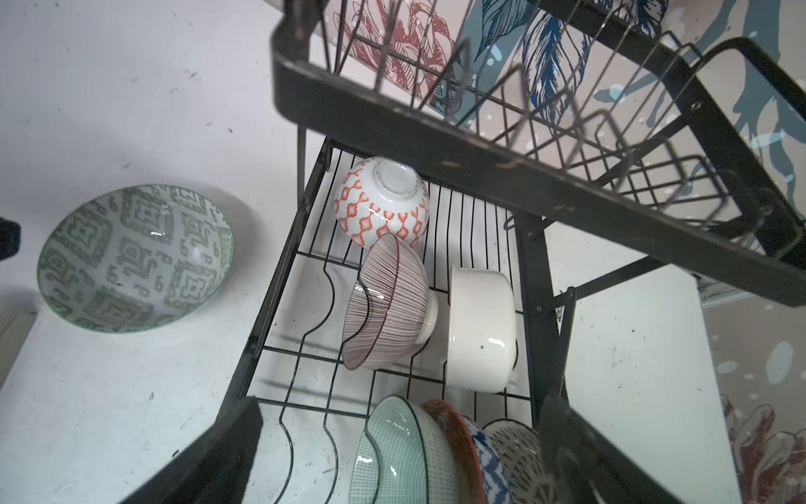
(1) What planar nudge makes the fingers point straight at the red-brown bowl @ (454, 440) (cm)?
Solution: 3.8 cm to the right, then 11.1 cm down
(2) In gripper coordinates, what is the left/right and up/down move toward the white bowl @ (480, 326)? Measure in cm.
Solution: 6.4 cm to the right, then 6.4 cm down
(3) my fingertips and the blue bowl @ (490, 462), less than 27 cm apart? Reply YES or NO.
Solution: YES
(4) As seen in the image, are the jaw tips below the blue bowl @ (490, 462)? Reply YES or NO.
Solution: NO
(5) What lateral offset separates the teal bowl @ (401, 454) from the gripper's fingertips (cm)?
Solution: 0.2 cm to the right
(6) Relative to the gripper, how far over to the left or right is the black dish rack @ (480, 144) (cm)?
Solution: 2.5 cm to the right
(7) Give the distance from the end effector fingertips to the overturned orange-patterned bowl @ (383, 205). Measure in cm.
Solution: 21.4 cm
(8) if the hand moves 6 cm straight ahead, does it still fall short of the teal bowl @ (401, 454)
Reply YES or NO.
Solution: YES
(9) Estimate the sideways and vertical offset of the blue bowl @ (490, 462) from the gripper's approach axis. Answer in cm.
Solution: 5.9 cm to the right, then 11.0 cm down
